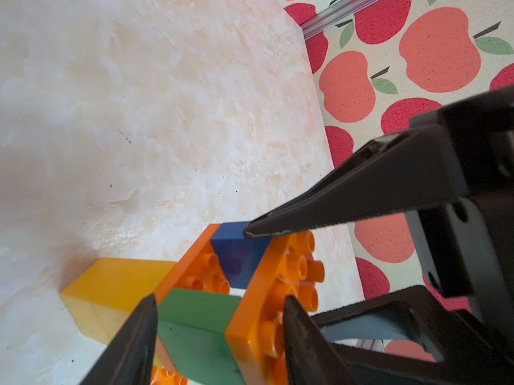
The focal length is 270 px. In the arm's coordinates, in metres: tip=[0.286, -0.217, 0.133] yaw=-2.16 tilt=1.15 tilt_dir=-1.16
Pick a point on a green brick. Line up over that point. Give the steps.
Green brick: pixel (197, 314)
Going straight down, the gripper lands at: (219, 306)
Gap right in the picture ≈ -0.004 m
Gap up in the picture ≈ -0.003 m
Picture right, in the arm's axes = (cos(yaw), sin(yaw)) = (cos(-2.16), sin(-2.16)) = (-0.556, -0.831)
Picture up, in the arm's axes = (-sin(yaw), cos(yaw)) = (0.831, -0.556)
Move = gap right * picture right + gap up * picture up = -0.004 * (-0.556, -0.831) + (-0.003) * (0.831, -0.556) = (0.000, 0.005) m
Goal = tip + move = (0.286, -0.217) + (0.000, 0.005) = (0.286, -0.212) m
Distance to move = sqrt(0.000^2 + 0.005^2) = 0.005 m
Lined up before moving (within 0.02 m)? 0.005 < 0.02, so yes
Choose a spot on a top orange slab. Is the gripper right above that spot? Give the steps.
Top orange slab: pixel (267, 286)
Going straight down, the gripper lands at: (219, 306)
Gap right in the picture ≈ 0.008 m
Gap up in the picture ≈ 0.006 m
Picture right, in the arm's axes = (cos(yaw), sin(yaw)) = (cos(-2.16), sin(-2.16)) = (-0.556, -0.831)
Picture up, in the arm's axes = (-sin(yaw), cos(yaw)) = (0.831, -0.556)
Move = gap right * picture right + gap up * picture up = 0.008 * (-0.556, -0.831) + 0.006 * (0.831, -0.556) = (0.001, -0.010) m
Goal = tip + move = (0.286, -0.217) + (0.001, -0.010) = (0.287, -0.227) m
Distance to move = sqrt(0.001^2 + (-0.010)^2) = 0.010 m
Lined up (within 0.02 m)? 0.010 < 0.02, so yes
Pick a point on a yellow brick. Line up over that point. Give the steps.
Yellow brick: pixel (110, 286)
Going straight down, the gripper lands at: (219, 306)
Gap right in the picture ≈ 0.004 m
Gap up in the picture ≈ 0.005 m
Picture right, in the arm's axes = (cos(yaw), sin(yaw)) = (cos(-2.16), sin(-2.16)) = (-0.556, -0.831)
Picture up, in the arm's axes = (-sin(yaw), cos(yaw)) = (0.831, -0.556)
Move = gap right * picture right + gap up * picture up = 0.004 * (-0.556, -0.831) + 0.005 * (0.831, -0.556) = (0.002, -0.006) m
Goal = tip + move = (0.286, -0.217) + (0.002, -0.006) = (0.288, -0.223) m
Distance to move = sqrt(0.002^2 + (-0.006)^2) = 0.006 m
Lined up before moving (within 0.02 m)? 0.006 < 0.02, so yes
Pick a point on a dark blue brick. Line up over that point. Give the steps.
Dark blue brick: pixel (235, 259)
Going straight down, the gripper lands at: (219, 306)
Gap right in the picture ≈ 0.030 m
Gap up in the picture ≈ 0.016 m
Picture right, in the arm's axes = (cos(yaw), sin(yaw)) = (cos(-2.16), sin(-2.16)) = (-0.556, -0.831)
Picture up, in the arm's axes = (-sin(yaw), cos(yaw)) = (0.831, -0.556)
Move = gap right * picture right + gap up * picture up = 0.030 * (-0.556, -0.831) + 0.016 * (0.831, -0.556) = (-0.003, -0.034) m
Goal = tip + move = (0.286, -0.217) + (-0.003, -0.034) = (0.283, -0.251) m
Distance to move = sqrt((-0.003)^2 + (-0.034)^2) = 0.034 m
Lined up before moving (within 0.02 m)? 0.034 >= 0.02, so no
